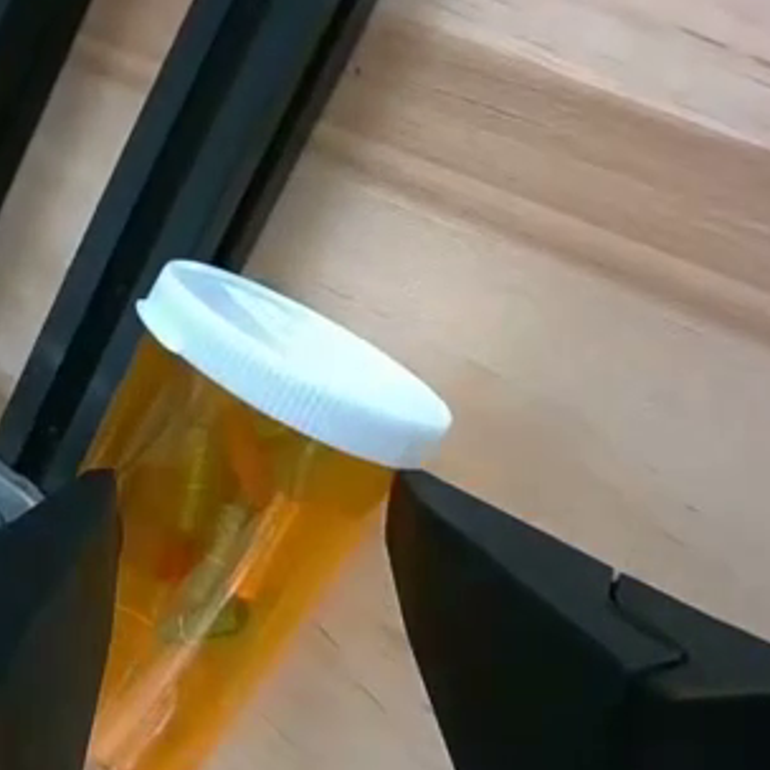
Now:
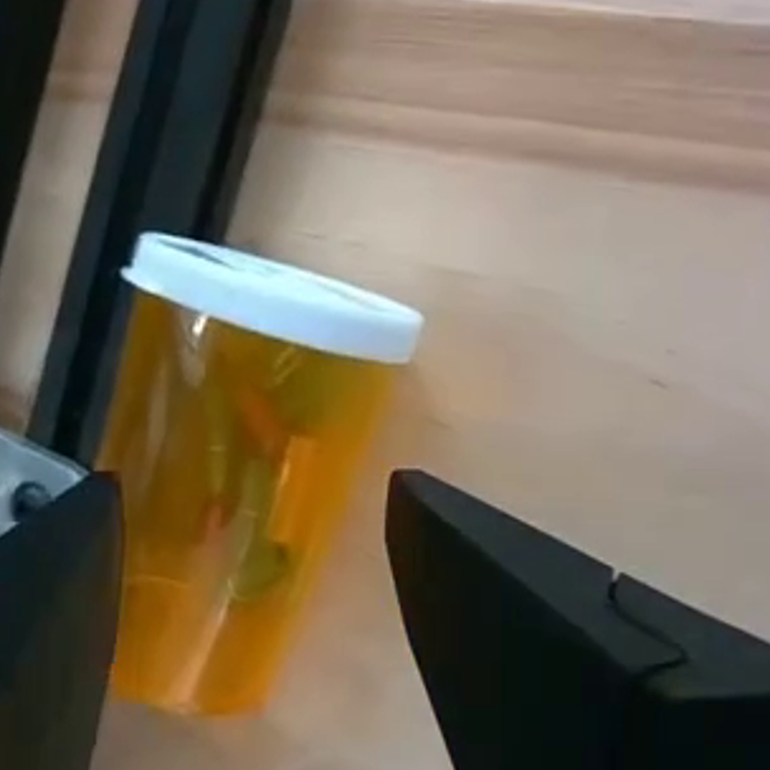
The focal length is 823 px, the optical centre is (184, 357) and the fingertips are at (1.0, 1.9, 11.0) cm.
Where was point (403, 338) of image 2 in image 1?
[420, 445]
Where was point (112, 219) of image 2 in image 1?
[128, 232]
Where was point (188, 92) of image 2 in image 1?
[237, 112]
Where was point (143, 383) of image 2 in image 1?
[135, 411]
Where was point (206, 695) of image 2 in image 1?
[146, 746]
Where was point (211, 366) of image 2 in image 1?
[208, 416]
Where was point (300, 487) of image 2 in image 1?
[274, 547]
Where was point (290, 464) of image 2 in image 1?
[269, 521]
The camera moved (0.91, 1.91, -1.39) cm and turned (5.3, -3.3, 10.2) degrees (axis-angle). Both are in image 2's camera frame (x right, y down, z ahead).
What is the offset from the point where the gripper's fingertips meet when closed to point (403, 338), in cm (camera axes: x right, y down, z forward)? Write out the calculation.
In image 1: (420, 445)
Lens distortion: small
Corrected for the turn = (420, 445) rotated by (-5.3, 3.3, -10.2) degrees = (494, 476)
Disparity in y = 476 − 338 = 138 px
Pixels from centre = 476 − 357 = 119 px
Depth = (focal length × move down − pixels from centre × move ahead) / disparity = (823 × 1.91 − 119 × (-1.39)) / 138 = (1571.93 − (-165.41)) / 138 = 1737.34 / 138 = 12.6 cm
Right of the camera = (x − centre x) × depth / focal length = (403 − 184) × 12.6 / 823 = 3.4 cm
Down from the camera = (y − centre y) × depth / focal length = (338 − 357) × 12.6 / 823 = -0.3 cm
Offset = (right, down, depth) − fingertips = (3.4, -0.3, 12.6) − (1.0, 1.9, 11.0) = (2.4, -2.2, 1.6) cm
Is that point where the fingertips would close? no
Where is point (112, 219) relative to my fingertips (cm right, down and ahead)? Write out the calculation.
In image 1: (128, 232)
Lens distortion: small
Corrected for the turn = (128, 232) rotated by (-5.3, 3.3, -10.2) degrees = (161, 316)
Disparity in y = 316 − 219 = 97 px
Pixels from centre = 316 − 357 = -41 px
Depth = (focal length × move down − pixels from centre × move ahead) / disparity = (823 × 1.91 − (-41) × (-1.39)) / 97 = (1571.93 − 56.99) / 97 = 1514.94 / 97 = 15.6 cm
Right of the camera = (x − centre x) × depth / focal length = (112 − 184) × 15.6 / 823 = -1.4 cm
Down from the camera = (y − centre y) × depth / focal length = (219 − 357) × 15.6 / 823 = -2.6 cm
Offset = (right, down, depth) − fingertips = (-1.4, -2.6, 15.6) − (1.0, 1.9, 11.0) = (-2.4, -4.5, 4.6) cm
Is that point where the fingertips would close? no
